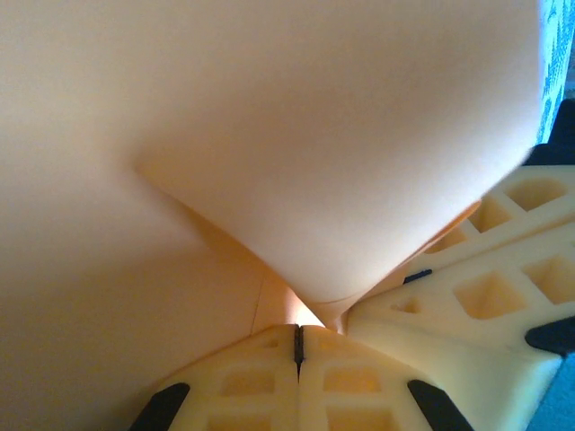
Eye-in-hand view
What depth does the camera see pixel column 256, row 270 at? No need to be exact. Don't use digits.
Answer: Three inches
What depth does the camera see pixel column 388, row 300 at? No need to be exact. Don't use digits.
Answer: Three inches
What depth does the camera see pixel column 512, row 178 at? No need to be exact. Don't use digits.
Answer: Three inches
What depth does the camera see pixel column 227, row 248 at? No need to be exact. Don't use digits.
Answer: Three inches
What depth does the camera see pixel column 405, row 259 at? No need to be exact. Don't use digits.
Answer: Three inches
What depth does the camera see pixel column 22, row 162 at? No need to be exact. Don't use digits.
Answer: Two inches
